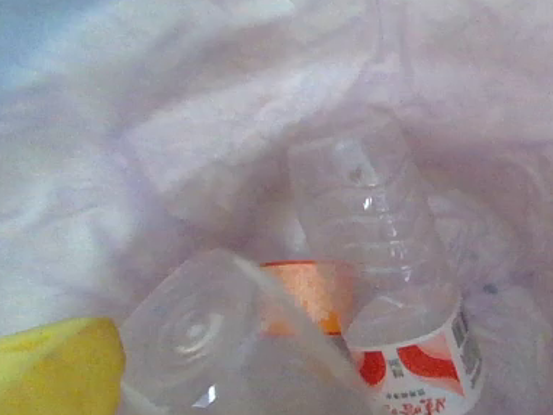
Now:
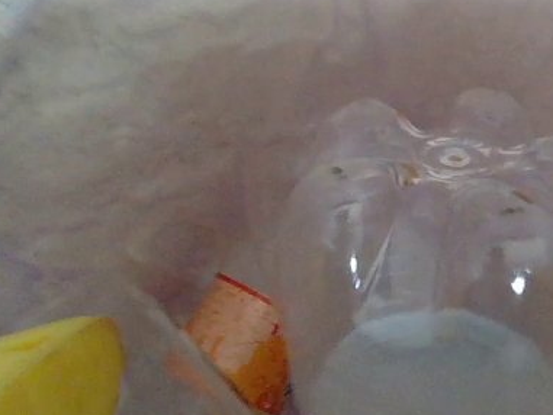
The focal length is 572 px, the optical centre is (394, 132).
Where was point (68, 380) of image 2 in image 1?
on the gripper
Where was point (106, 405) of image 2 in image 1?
on the gripper
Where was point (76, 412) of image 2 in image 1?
on the gripper
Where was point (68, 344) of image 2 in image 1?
on the gripper
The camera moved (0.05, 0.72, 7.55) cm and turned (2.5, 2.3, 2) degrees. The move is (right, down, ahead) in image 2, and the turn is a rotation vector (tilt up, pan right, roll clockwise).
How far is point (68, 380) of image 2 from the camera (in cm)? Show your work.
Same point in image 1: it moves with the camera, so can't triangulate
Depth ≈ 8.0 cm
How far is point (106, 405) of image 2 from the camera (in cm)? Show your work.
Same point in image 1: it moves with the camera, so can't triangulate
Depth ≈ 9.0 cm
